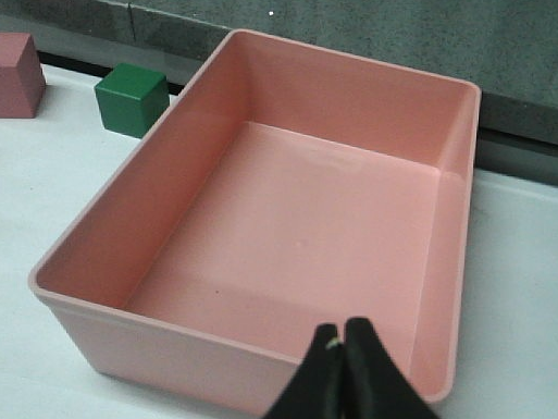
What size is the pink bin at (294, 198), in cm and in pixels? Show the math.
Actual span ~ 23.8 cm
Opposite edges: (104, 188), (462, 271)
Apparent span = sqrt((462 - 104)**2 + (271 - 188)**2) = 367 px
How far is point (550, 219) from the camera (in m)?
0.52
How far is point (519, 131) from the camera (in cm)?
51.0
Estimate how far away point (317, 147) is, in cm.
54.7
